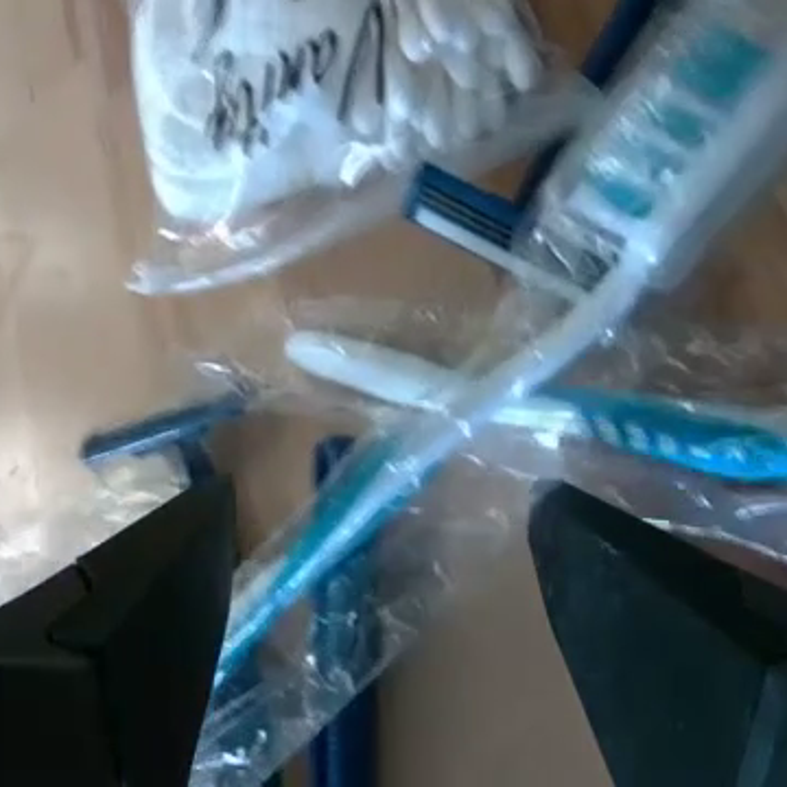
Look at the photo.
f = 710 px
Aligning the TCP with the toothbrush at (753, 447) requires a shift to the right.
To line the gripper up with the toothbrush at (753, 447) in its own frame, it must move 1.8 cm up.
